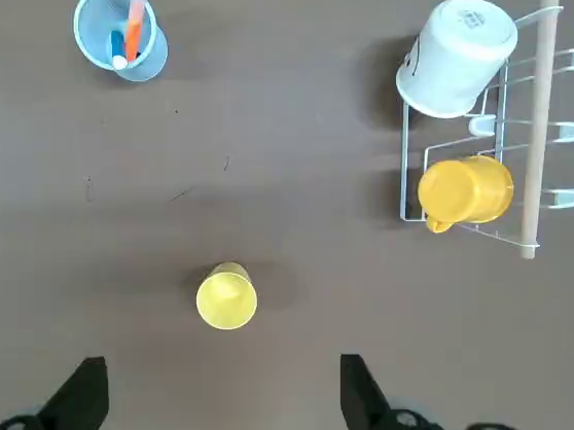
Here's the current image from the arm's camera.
Which half of the picture (right or left) would you mask so that the yellow cup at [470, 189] disappears?
Right.
Cutting the print down the middle and keeping only the right piece, would you still have most of the rack at [485, 123]?
Yes.
